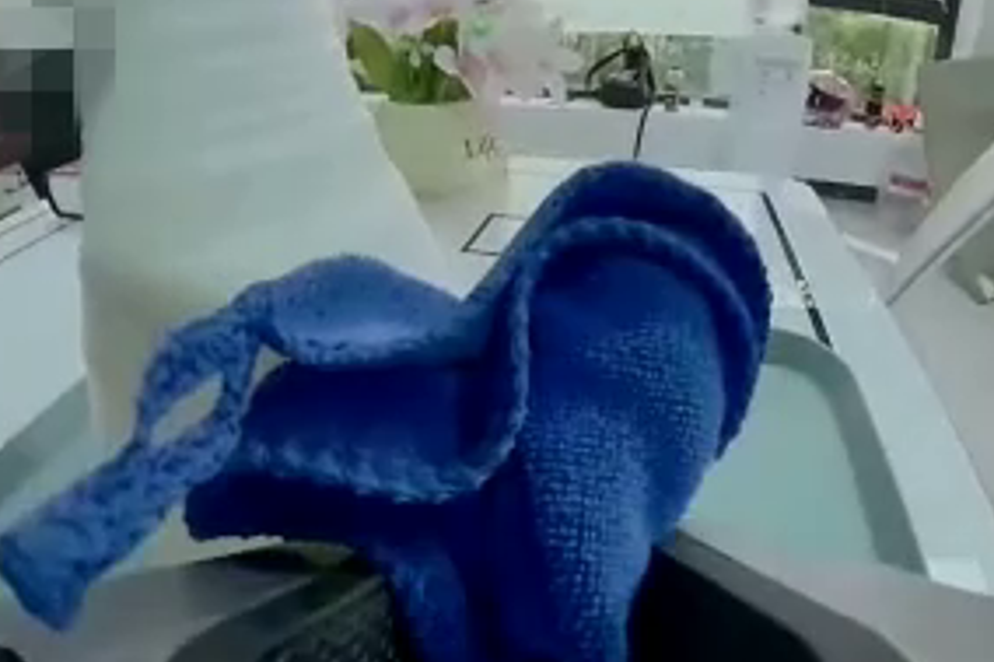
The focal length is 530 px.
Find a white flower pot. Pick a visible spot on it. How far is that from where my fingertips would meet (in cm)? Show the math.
Where the fingertips would meet: at (527, 517), depth ≈ 10.7 cm
White flower pot: at (442, 145), depth ≈ 43.1 cm
Forward = object depth - fingertip depth = 43.1 - 10.7 = 32.4 cm
Right of the fingertips ≈ -9.1 cm
Down from the fingertips ≈ -15.6 cm
Total distance = sqrt(forward^2 + right^2 + down^2) = sqrt(32.4^2 + (-9.1)^2 + (-15.6)^2) = 37.1 cm
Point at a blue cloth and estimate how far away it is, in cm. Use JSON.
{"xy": [505, 446], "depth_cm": 7.3}
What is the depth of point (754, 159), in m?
2.328
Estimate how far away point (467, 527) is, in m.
0.076
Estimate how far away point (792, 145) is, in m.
2.248
